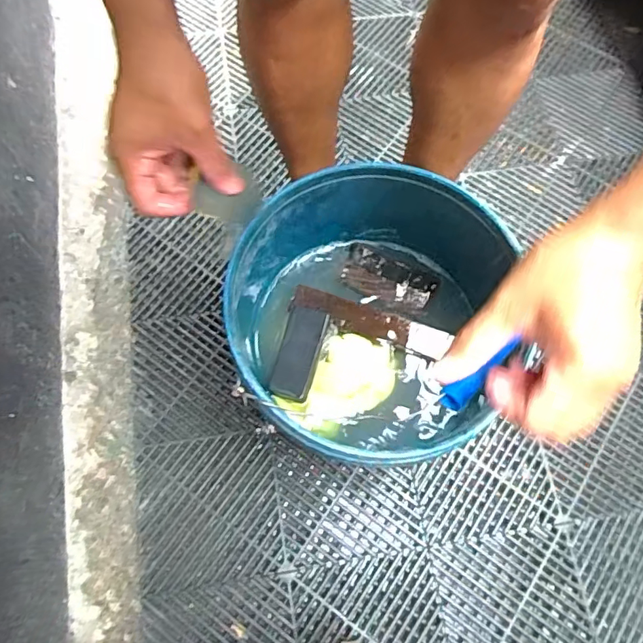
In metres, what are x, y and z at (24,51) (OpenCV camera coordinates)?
(-0.501, -0.455, 0.869)

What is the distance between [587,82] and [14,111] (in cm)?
103.5

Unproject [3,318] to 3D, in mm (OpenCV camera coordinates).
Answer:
(-410, -4, 665)

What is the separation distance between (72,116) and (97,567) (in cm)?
80.8

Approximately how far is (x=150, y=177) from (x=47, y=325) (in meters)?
0.492

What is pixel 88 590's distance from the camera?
0.729 meters

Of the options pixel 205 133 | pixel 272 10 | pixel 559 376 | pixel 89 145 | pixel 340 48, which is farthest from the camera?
pixel 89 145

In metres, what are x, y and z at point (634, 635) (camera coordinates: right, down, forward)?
(0.429, 0.430, 0.707)

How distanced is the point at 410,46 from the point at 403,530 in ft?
2.972

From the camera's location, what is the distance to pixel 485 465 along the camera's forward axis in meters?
0.769

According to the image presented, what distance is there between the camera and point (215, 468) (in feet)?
2.519

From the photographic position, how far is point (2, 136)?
738 mm

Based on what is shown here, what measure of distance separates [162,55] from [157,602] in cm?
68.5

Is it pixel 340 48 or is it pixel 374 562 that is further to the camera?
pixel 374 562

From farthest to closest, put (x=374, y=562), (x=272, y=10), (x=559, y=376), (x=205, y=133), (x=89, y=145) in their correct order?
(x=89, y=145), (x=374, y=562), (x=272, y=10), (x=205, y=133), (x=559, y=376)

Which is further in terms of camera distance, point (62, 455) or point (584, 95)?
point (584, 95)

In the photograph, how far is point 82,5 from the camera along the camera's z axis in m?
1.097

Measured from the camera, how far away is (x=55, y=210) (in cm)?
89.9

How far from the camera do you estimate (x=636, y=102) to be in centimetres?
100.7

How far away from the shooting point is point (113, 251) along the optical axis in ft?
2.893

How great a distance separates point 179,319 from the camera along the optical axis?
83.5 centimetres

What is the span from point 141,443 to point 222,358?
17.5cm

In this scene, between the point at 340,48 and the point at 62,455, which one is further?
the point at 62,455
